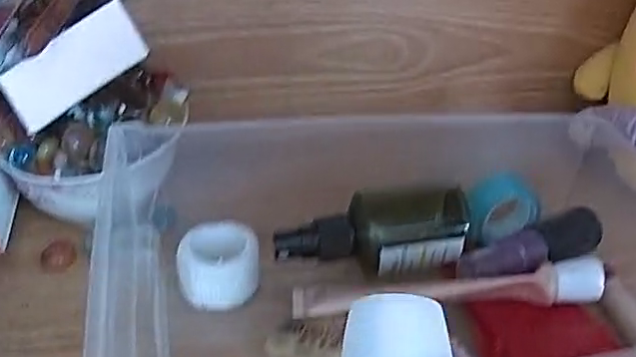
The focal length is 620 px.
Operator: Between the white tape roll and the image centre, which has the larger pixel x-coordinate, the centre or the object?
Robot: The centre.
Operator: Suppose the white tape roll gets bumped rightward in the photo. Does that move it toward the centre?
Robot: Yes.
